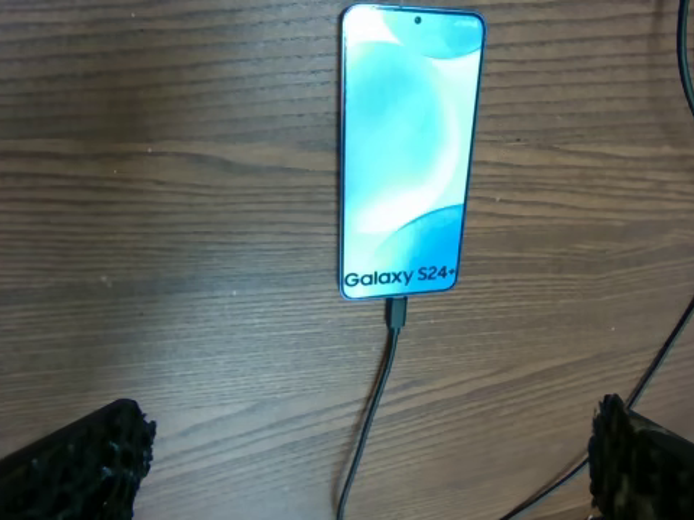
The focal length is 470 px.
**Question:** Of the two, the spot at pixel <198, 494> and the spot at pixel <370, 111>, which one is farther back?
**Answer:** the spot at pixel <198, 494>

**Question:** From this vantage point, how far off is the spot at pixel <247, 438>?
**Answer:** 31.4 centimetres

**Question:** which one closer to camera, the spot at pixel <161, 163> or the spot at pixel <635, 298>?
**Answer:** the spot at pixel <161, 163>

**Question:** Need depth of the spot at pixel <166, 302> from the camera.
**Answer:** 26.5 centimetres

